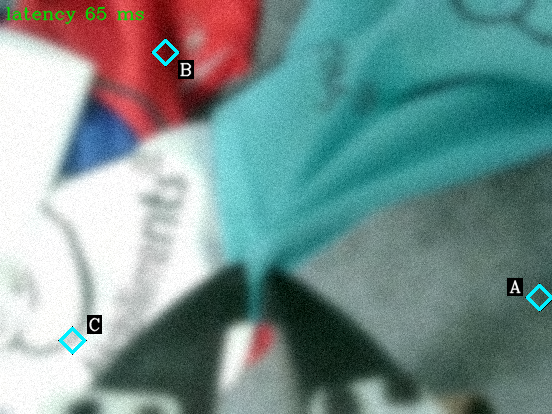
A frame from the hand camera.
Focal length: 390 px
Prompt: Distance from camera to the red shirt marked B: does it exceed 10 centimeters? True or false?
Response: true

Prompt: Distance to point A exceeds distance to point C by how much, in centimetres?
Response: 4.3 centimeters

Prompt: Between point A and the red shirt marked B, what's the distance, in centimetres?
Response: 24.8 centimeters

